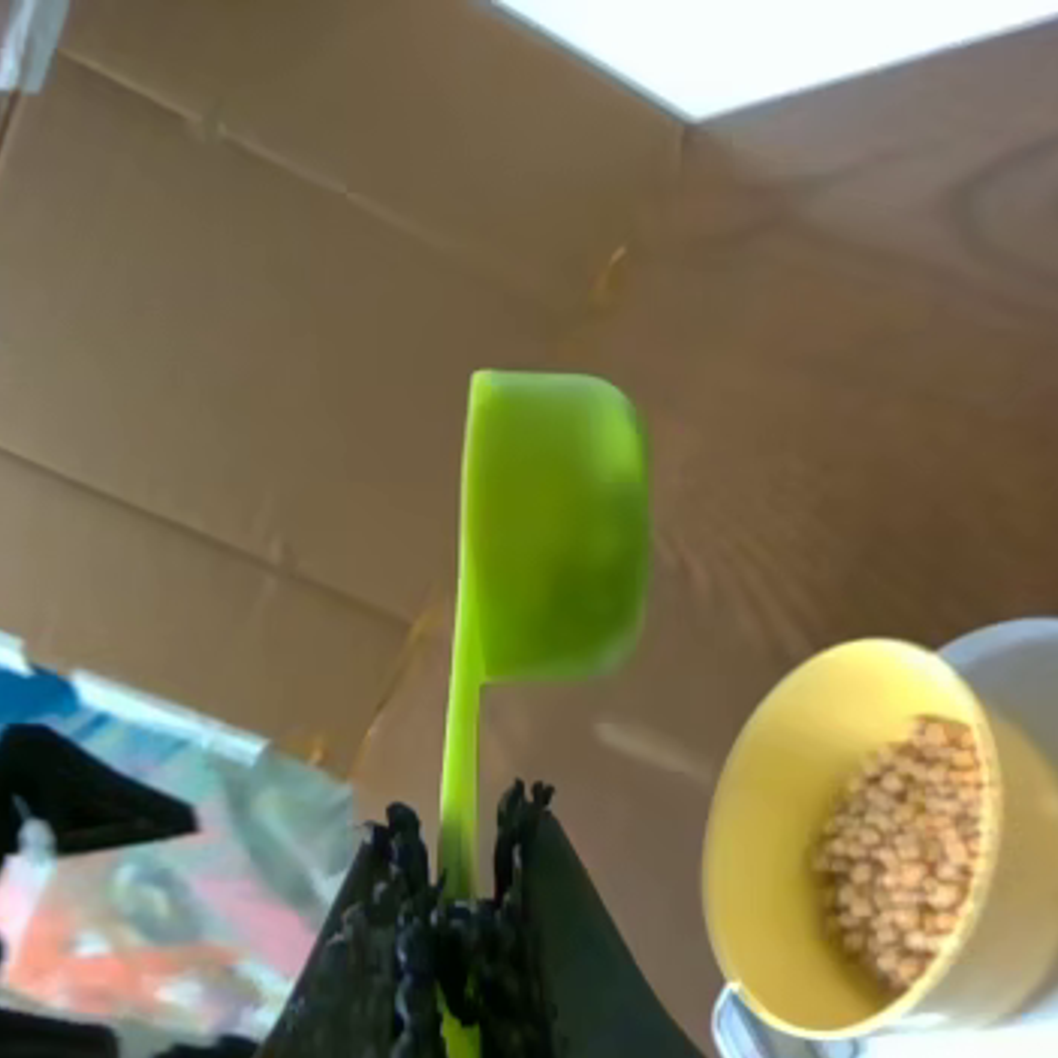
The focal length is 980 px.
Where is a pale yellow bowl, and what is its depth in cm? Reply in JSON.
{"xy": [842, 709], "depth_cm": 33.6}
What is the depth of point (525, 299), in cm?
102.0
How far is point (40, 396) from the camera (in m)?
1.00
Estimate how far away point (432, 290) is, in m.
1.00
